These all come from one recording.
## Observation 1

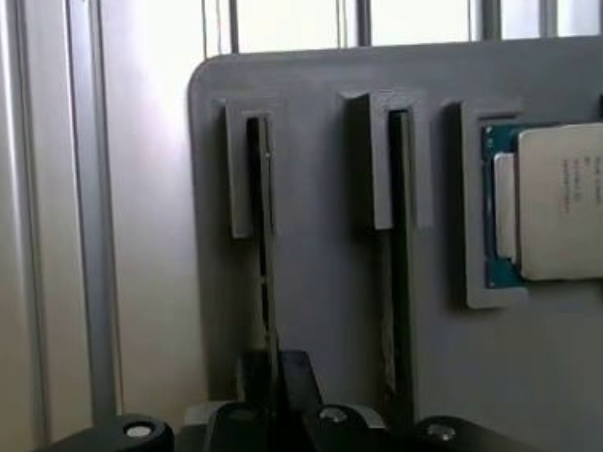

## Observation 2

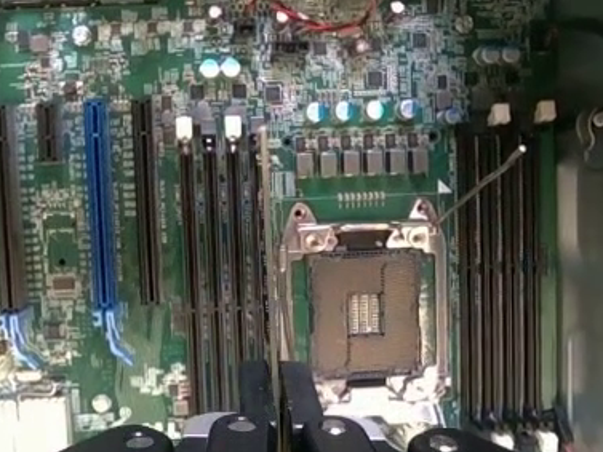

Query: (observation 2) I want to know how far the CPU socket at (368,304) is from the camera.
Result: ~29.6 cm
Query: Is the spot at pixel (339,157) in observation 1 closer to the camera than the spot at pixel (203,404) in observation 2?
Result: yes
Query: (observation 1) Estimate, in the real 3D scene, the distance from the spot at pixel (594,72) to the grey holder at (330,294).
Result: ~10.1 cm
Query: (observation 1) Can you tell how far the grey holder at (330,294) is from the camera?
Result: ~18.7 cm
